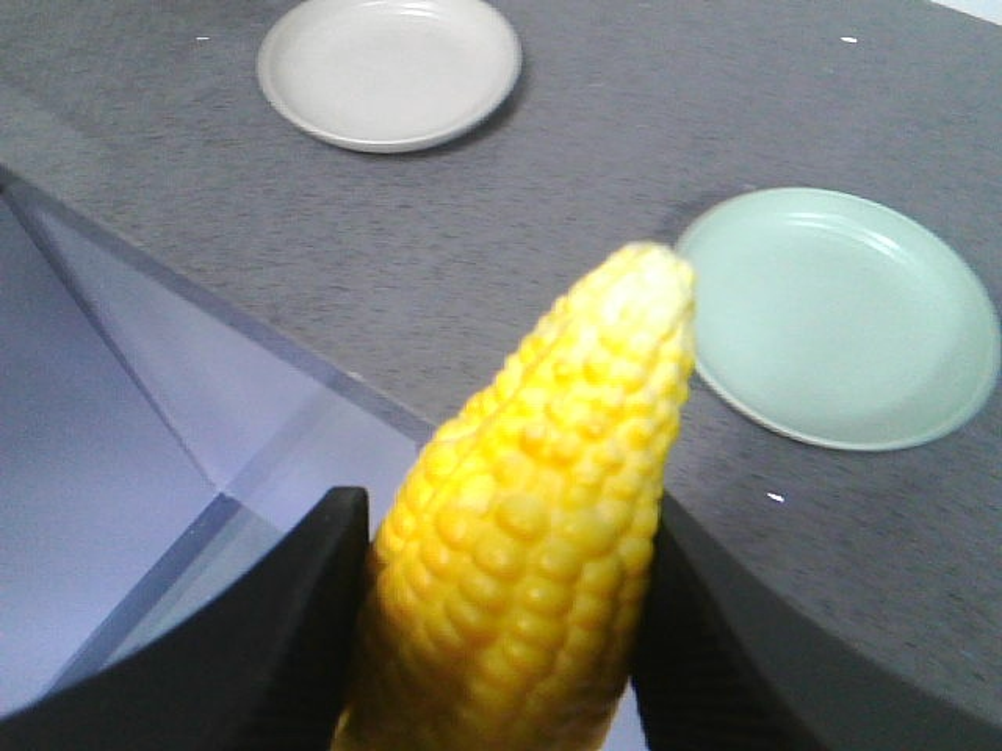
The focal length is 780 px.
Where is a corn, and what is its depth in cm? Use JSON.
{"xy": [509, 559], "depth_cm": 9.3}
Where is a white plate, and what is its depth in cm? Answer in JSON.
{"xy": [370, 74], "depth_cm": 62.8}
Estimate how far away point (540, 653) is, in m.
0.094
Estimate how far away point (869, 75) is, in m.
0.634
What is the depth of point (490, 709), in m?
0.095
